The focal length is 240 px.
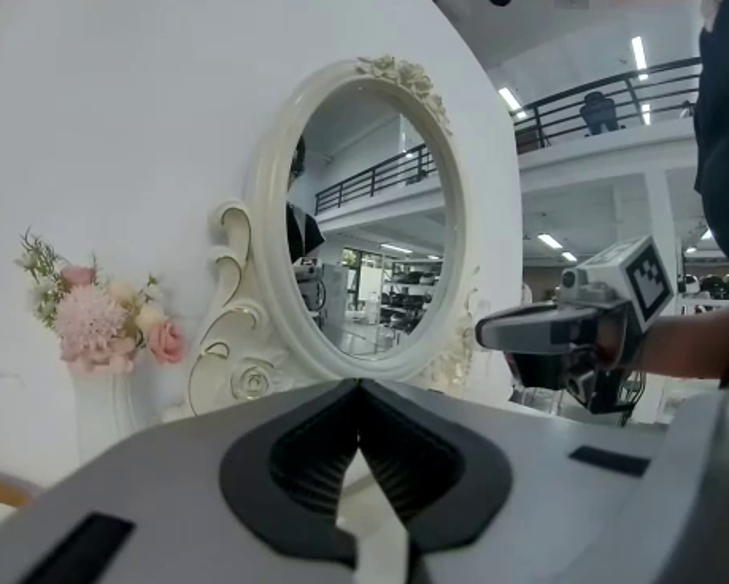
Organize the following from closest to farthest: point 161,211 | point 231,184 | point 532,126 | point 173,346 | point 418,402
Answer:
point 418,402 < point 173,346 < point 161,211 < point 231,184 < point 532,126

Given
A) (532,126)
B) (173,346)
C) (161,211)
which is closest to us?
(173,346)

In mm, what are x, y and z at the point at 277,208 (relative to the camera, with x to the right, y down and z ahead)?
(-116, -109, 293)

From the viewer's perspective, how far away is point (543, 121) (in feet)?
8.053

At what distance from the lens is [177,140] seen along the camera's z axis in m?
0.222

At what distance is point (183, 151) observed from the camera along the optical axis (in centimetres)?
22.9

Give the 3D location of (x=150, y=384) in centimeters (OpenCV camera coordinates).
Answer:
(-27.6, 13.0, 24.4)

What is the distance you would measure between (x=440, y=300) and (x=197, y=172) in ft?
1.815

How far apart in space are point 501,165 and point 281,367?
40.47 inches

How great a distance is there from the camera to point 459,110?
1.970 ft

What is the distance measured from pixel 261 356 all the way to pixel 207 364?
70mm

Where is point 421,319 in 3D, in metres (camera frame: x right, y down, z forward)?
(0.136, 0.067, 0.566)

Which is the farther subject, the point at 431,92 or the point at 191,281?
the point at 431,92

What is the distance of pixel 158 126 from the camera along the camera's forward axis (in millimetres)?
205

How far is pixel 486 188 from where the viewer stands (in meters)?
0.696

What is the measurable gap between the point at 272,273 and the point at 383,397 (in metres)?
0.249

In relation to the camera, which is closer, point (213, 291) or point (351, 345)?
point (213, 291)

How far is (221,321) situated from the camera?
0.275m

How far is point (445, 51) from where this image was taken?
1.906 ft

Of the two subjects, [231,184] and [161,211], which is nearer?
[161,211]

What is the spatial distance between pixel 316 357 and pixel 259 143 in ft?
1.050

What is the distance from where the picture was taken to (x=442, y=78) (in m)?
0.548

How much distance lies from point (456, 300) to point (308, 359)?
388 millimetres
